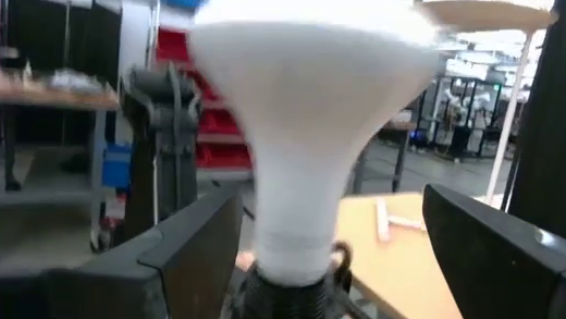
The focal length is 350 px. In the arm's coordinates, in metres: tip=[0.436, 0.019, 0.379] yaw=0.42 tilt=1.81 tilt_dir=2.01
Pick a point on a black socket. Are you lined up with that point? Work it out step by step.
Black socket: pixel (282, 302)
Spot straight below the gripper: (335, 193)
Offset right in the image ≈ -0.013 m
Offset up in the image ≈ 0.012 m, after correcting for the viewing angle (in raw pixels, the point is below the landing spot)
Image right, in the arm's axes = (cos(yaw), sin(yaw)) = (cos(0.42), sin(0.42)) = (0.913, 0.408)
Image up, in the arm's axes = (-sin(yaw), cos(yaw)) = (-0.408, 0.913)
Move = offset right × image right + offset up × image up = -0.013 × (0.913, 0.408) + 0.012 × (-0.408, 0.913) = (-0.017, 0.006) m
Target = tip + move = (0.436, 0.019) + (-0.017, 0.006) = (0.419, 0.025) m
Length of the move = √((-0.017)² + 0.006²) = 0.018 m
Lined up (within 0.02 m)? 0.018 < 0.02, so yes
